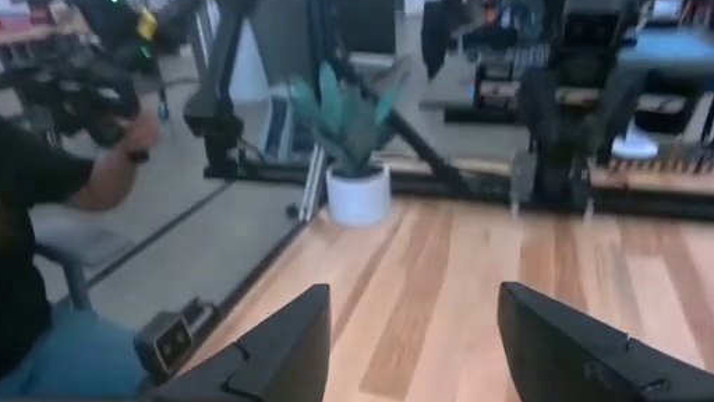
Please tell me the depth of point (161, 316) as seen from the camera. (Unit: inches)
The depth is 18.4 inches.
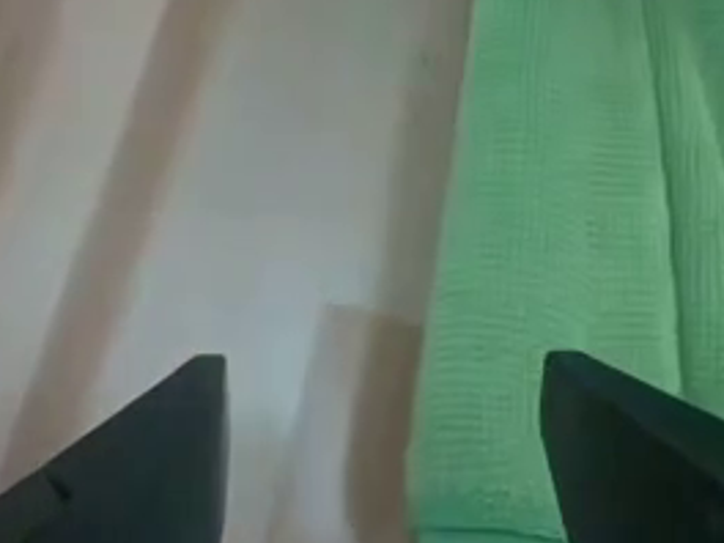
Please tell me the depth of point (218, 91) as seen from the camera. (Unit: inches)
The depth is 6.5 inches.
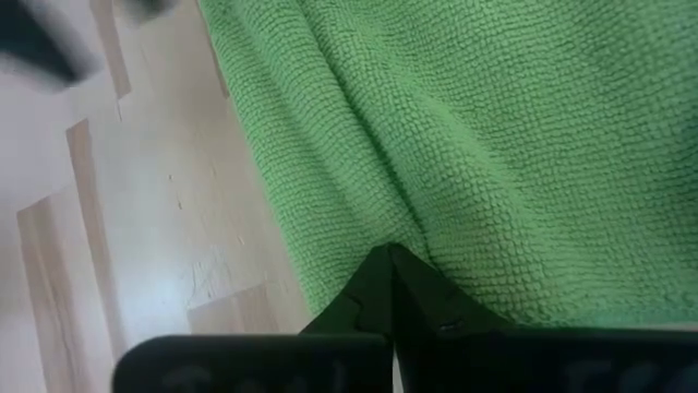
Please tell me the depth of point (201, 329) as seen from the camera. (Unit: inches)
The depth is 5.4 inches.
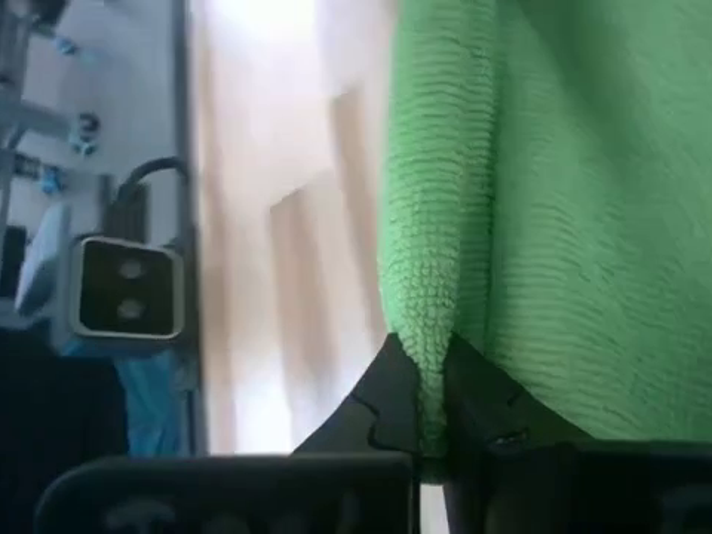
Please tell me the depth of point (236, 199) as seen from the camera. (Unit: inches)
The depth is 8.6 inches.
